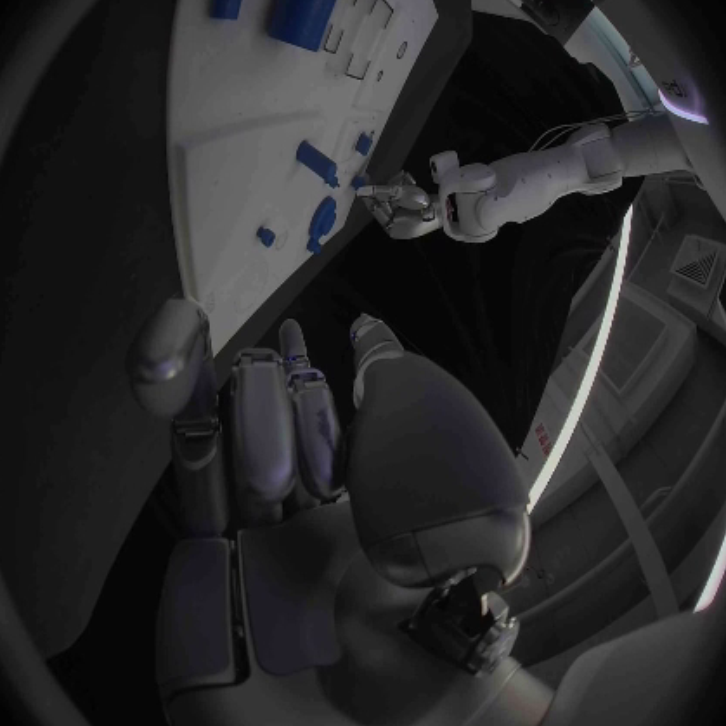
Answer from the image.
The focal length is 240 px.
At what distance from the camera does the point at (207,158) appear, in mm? Roughly 95mm from the viewpoint.
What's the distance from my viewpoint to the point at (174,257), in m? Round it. Estimated at 0.13m.
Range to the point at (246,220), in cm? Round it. Approximately 16cm.
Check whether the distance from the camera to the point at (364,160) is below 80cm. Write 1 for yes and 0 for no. 1
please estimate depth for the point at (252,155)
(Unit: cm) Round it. That's 12cm.
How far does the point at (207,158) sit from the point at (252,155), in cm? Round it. Around 4cm, point to point.
